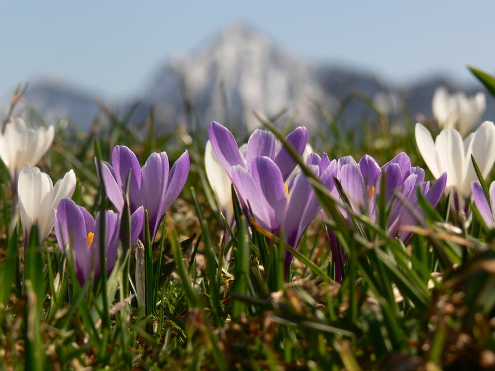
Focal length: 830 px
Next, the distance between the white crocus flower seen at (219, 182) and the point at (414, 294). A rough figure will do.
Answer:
4 inches
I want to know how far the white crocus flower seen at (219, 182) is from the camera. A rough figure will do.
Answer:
14 inches
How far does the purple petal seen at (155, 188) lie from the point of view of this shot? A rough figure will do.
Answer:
12 inches
